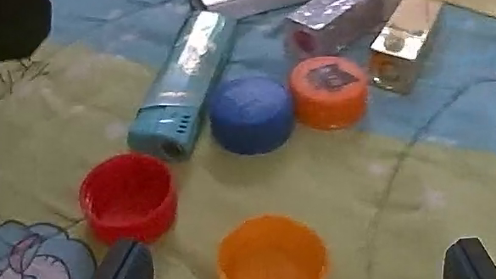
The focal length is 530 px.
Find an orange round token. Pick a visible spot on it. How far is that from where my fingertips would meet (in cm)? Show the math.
Where the fingertips would meet: pixel (307, 253), depth ≈ 12.9 cm
Orange round token: pixel (328, 88), depth ≈ 18.9 cm
Ahead = object depth − fingertip depth = 18.9 − 12.9 = 6.0 cm
Right of the fingertips ≈ 0.8 cm
Down from the fingertips ≈ -4.4 cm
Total distance = √(ahead² + right² + down²) = √(6.0² + 0.8² + (-4.4)²) = 7.5 cm
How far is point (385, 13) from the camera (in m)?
0.243
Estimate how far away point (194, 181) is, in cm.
17.1
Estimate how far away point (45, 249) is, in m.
0.147
